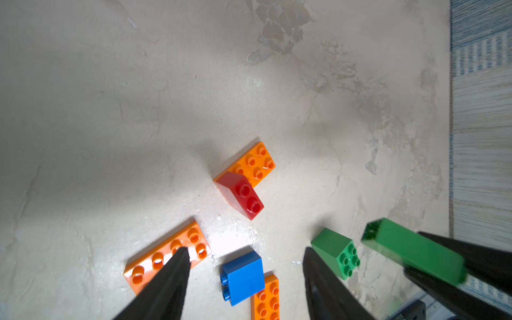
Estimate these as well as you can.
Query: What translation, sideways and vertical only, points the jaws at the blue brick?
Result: 5 mm to the left and 86 mm down in the gripper frame.
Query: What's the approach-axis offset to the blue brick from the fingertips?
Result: The blue brick is 41 mm ahead.
